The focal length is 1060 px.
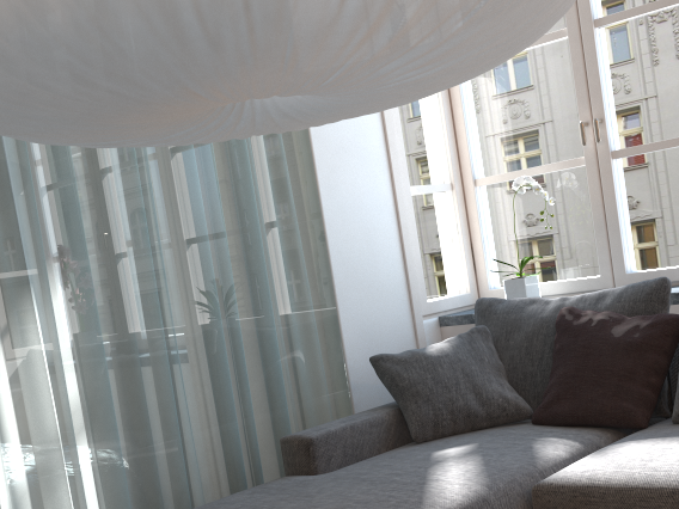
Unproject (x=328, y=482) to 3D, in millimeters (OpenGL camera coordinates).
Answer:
(-36, -705, -3229)

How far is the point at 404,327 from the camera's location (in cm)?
445

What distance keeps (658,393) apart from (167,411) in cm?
162

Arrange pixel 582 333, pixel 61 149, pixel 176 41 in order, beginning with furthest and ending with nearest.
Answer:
pixel 582 333, pixel 61 149, pixel 176 41

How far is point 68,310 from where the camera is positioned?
3.28m

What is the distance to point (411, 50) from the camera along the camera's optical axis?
2026 mm

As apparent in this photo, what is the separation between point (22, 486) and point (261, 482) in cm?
95

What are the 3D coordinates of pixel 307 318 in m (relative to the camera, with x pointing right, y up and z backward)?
(-0.12, -0.25, -4.03)

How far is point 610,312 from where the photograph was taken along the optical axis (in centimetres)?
365

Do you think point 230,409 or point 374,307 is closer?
point 230,409

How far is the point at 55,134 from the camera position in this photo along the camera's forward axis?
2292mm

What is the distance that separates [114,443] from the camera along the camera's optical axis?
3.33 m

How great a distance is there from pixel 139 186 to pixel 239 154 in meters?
0.48

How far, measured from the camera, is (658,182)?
6230 cm

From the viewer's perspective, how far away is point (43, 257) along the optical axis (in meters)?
3.24

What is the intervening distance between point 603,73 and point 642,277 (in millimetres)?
18596

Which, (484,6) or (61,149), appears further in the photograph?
(61,149)

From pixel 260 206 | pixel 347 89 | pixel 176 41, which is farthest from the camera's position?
pixel 260 206

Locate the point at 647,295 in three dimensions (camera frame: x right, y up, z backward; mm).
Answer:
(1067, -143, -3641)

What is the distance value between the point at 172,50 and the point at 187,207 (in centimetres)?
189

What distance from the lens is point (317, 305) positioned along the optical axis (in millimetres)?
4080

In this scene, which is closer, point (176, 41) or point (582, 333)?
point (176, 41)

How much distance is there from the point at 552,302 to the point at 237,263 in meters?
1.18
